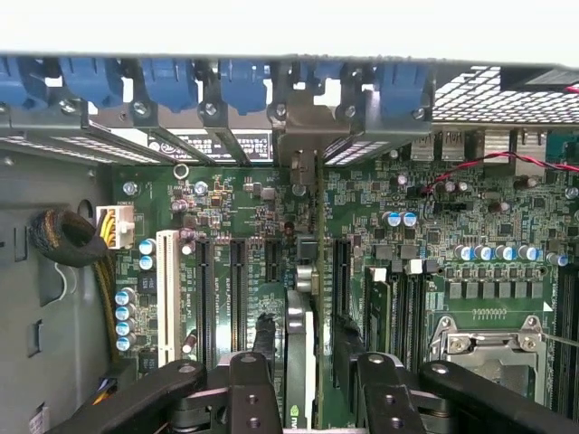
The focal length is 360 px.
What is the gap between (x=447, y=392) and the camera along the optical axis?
0.092 metres

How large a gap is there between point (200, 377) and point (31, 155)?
0.124 meters

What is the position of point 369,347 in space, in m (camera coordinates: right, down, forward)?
(0.049, 0.077, 0.216)

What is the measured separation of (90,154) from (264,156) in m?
0.084

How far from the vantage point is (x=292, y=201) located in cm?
21.5

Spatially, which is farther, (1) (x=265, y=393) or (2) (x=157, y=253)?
(2) (x=157, y=253)

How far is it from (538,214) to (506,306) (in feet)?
0.202

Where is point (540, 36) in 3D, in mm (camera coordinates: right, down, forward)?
(46, -34, 65)

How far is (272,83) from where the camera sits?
102mm

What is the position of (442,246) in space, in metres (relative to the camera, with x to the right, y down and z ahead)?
(0.095, 0.016, 0.219)

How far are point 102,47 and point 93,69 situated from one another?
3.1 centimetres

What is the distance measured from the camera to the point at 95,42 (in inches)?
2.46

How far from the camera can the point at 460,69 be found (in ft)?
0.354

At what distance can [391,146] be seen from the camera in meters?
0.132

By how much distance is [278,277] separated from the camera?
214 millimetres

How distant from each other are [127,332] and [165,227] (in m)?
0.065

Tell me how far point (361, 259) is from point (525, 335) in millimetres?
114

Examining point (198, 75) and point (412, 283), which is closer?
point (198, 75)

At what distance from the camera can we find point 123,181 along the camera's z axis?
0.210 metres

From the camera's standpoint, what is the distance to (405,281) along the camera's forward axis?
0.700 feet

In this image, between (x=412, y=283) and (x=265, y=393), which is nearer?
(x=265, y=393)

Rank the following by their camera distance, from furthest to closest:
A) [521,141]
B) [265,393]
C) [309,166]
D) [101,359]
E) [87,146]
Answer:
[101,359] → [521,141] → [309,166] → [87,146] → [265,393]

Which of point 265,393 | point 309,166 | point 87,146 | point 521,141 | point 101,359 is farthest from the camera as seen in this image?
point 101,359
